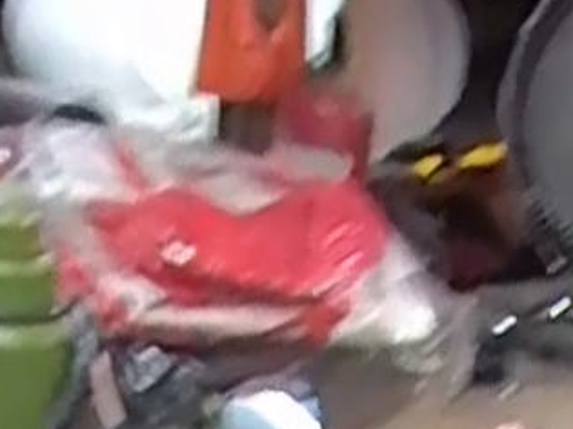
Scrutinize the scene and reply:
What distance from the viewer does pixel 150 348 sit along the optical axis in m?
1.19

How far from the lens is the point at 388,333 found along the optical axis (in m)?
1.32

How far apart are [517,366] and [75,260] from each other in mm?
615

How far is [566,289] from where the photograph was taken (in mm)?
1985

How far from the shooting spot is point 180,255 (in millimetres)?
1182

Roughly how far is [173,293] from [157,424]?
4.59 inches

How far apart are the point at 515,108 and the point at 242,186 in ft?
1.63

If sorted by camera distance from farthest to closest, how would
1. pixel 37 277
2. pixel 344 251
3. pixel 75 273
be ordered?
1. pixel 344 251
2. pixel 75 273
3. pixel 37 277

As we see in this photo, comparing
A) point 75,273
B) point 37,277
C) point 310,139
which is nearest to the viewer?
point 37,277

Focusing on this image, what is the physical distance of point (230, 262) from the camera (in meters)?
1.22

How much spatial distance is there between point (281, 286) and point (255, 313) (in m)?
0.03

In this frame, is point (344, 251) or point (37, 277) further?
point (344, 251)

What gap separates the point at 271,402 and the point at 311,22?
110.1 centimetres

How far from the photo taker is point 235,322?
48.81 inches

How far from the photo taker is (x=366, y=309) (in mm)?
1292

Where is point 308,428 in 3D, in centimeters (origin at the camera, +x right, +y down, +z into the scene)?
(1.8, 18.5, 117.8)

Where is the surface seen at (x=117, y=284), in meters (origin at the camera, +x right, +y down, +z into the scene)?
(-0.143, 0.060, 1.186)

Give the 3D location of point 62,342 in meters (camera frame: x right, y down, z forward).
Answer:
(-0.137, 0.080, 0.861)

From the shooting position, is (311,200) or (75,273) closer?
(75,273)

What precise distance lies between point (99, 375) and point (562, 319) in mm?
950

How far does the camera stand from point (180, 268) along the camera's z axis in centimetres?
119.3

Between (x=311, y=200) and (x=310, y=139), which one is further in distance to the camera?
(x=310, y=139)

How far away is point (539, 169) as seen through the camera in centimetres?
184.2
